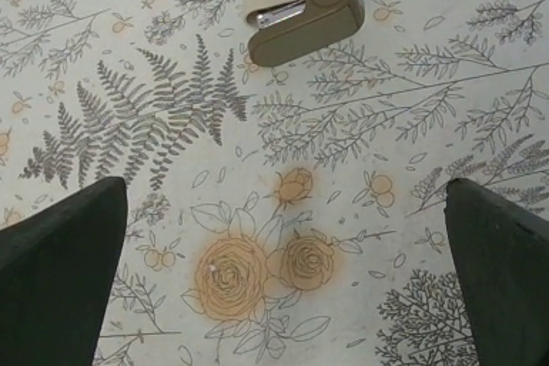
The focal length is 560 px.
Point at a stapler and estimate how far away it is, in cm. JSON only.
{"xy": [303, 13], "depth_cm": 29.4}
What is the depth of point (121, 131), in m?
0.338
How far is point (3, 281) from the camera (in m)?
0.086
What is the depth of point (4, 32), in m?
0.409
